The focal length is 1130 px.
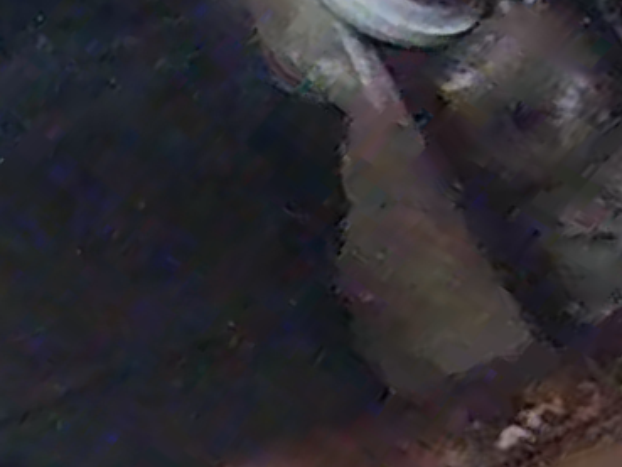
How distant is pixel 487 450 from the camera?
400 millimetres

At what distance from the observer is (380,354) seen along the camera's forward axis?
412 mm

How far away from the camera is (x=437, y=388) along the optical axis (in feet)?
1.333

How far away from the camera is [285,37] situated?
14.88 inches

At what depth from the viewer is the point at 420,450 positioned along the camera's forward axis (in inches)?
16.02

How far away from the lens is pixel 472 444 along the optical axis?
402 mm

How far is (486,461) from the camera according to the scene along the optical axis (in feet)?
1.311

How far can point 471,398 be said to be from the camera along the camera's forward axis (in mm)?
402

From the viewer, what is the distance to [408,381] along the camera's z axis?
16.09 inches
